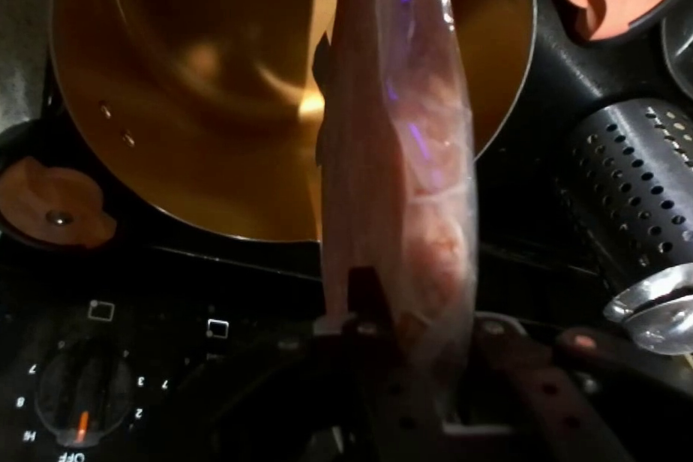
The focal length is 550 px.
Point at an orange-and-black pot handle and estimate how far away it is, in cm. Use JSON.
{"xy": [48, 202], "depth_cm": 27.4}
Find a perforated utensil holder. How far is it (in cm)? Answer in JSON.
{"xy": [667, 190], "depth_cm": 39.5}
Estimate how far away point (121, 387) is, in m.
0.312
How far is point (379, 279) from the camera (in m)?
0.140
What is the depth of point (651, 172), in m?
0.410
